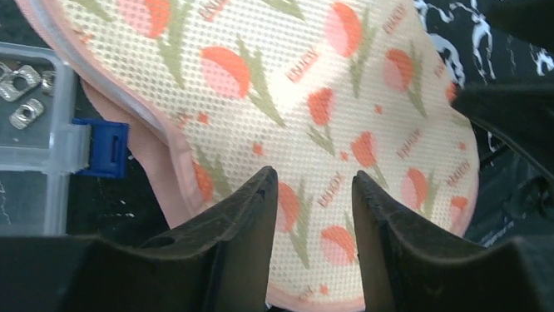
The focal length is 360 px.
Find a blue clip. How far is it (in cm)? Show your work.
Position in the image: (108, 131)
Opposite edges: (97, 176), (100, 119)
Apparent span = sqrt((100 - 97)^2 + (176 - 119)^2) = 57 px
Physical span: about 2.6 cm
Depth = focal length * physical span / apparent span = 360 * 2.6 / 57 = 16.4 cm
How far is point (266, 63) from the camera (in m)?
0.187
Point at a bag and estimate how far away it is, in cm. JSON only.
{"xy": [240, 37], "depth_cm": 18.1}
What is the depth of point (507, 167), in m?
0.316
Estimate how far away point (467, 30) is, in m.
0.279
